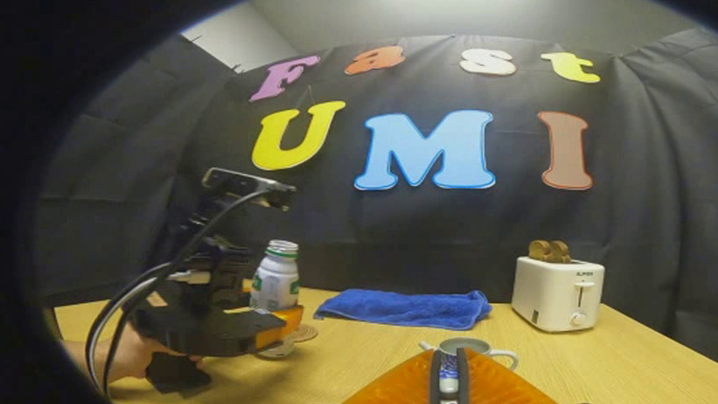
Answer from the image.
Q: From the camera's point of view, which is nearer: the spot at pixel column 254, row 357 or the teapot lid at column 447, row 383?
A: the teapot lid at column 447, row 383
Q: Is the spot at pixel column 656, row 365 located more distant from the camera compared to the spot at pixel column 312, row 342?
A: no
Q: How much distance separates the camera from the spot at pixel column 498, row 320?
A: 0.470 m
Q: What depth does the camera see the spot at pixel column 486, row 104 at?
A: 0.686 m
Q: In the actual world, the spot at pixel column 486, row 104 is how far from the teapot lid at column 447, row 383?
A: 0.775 m
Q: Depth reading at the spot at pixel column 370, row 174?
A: 0.750 m
